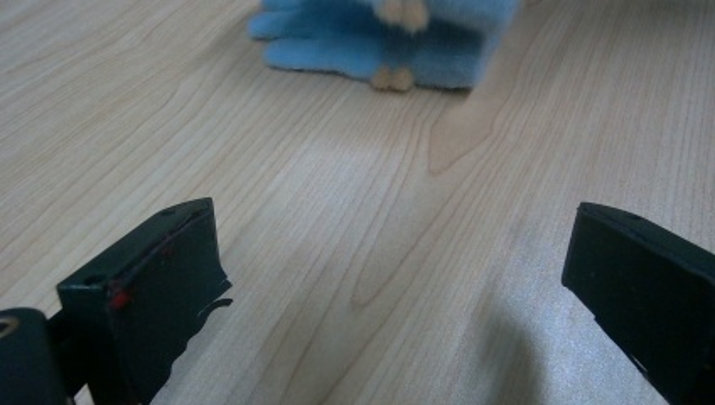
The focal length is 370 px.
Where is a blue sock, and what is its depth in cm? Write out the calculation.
Position in the image: (338, 46)
Edges: (267, 45), (496, 45)
Size in pixels = 496 - 267 = 229 px
Actual size: about 11.4 cm
Distance from the camera = focal length * actual size / size in pixels = 370 * 11.4 / 229 = 18.4 cm
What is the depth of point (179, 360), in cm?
10.9
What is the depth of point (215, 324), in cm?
11.4
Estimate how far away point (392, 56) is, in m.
0.164
